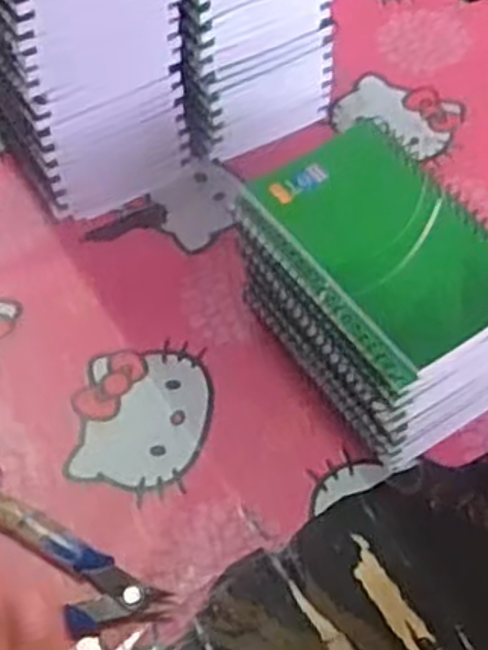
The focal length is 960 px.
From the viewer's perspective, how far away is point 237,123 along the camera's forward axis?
1.930ft

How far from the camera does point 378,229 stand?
1.480 ft

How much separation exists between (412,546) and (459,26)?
404 millimetres

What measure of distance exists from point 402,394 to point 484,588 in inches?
4.43

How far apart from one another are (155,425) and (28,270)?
0.13 meters

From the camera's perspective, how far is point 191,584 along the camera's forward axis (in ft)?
1.49

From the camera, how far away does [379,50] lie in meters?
0.68

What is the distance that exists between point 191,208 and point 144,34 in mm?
113

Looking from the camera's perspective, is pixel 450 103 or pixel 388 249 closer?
pixel 388 249

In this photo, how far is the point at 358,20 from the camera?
69.4cm

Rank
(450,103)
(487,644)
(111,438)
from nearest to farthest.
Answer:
(487,644), (111,438), (450,103)

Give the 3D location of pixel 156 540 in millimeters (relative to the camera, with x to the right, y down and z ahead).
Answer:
(-42, 105, 469)

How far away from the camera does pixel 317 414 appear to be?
1.668 ft

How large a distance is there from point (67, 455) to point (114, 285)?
10.9 centimetres

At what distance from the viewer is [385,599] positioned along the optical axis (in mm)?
452

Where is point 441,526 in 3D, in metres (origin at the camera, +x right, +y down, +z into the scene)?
(0.099, 0.101, 0.472)

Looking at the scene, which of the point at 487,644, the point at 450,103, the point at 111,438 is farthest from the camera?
the point at 450,103

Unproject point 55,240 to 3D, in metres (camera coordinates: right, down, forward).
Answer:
(-0.111, -0.050, 0.577)

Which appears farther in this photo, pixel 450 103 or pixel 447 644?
pixel 450 103

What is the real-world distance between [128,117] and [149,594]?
0.27 meters

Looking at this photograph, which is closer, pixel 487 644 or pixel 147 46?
pixel 487 644

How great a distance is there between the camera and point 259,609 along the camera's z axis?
450 mm

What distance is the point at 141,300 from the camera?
1.805 feet
